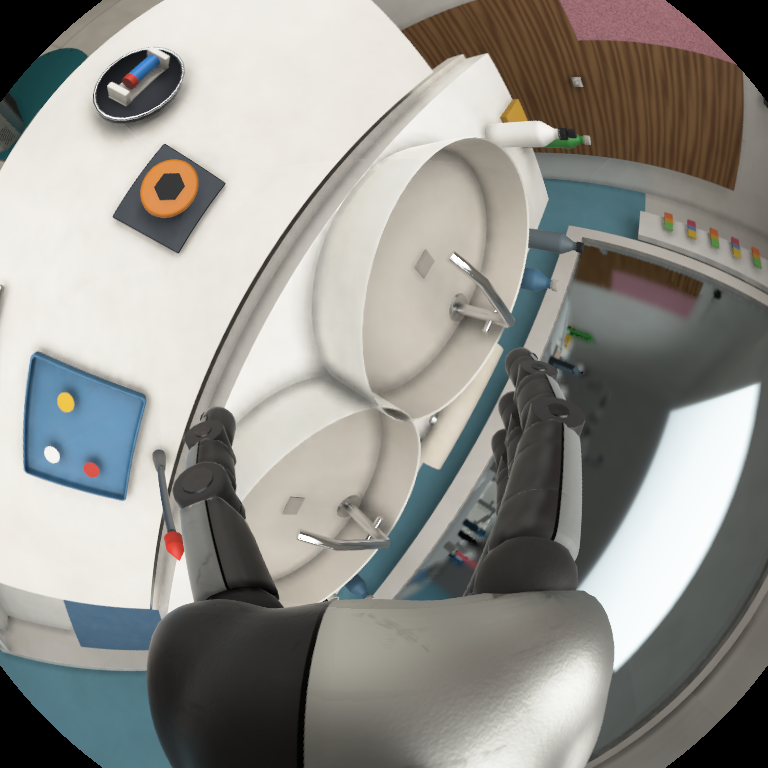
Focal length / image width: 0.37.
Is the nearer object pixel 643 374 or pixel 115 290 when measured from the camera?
pixel 115 290

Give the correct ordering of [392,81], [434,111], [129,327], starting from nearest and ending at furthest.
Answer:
[129,327] < [392,81] < [434,111]

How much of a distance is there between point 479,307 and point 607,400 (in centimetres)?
71.1

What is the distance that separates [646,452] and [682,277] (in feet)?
2.767

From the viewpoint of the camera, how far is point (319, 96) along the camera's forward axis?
0.277 m

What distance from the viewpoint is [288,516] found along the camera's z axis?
1.843 ft

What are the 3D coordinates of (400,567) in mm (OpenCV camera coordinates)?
(76, 851, 1142)

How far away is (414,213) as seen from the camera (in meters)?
0.484

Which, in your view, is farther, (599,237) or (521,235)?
(599,237)

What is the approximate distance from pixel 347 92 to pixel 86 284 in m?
0.482

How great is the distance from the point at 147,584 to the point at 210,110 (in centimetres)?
85.5

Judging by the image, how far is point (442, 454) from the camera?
2.573 ft

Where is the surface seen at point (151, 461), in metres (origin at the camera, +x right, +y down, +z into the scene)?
(-0.362, 0.121, 0.332)

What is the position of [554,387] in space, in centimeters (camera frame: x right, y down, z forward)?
(5.8, 0.1, 8.6)

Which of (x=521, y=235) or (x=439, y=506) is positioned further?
(x=439, y=506)

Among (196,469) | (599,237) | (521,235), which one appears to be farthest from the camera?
(599,237)

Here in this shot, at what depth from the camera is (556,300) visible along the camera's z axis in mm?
1103

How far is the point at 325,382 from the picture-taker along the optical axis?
0.484m

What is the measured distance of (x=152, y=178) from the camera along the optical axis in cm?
17.2

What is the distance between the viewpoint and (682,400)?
2.217 feet

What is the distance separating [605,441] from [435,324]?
831 mm

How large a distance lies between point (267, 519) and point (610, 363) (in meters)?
1.286

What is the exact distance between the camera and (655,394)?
2.496 feet
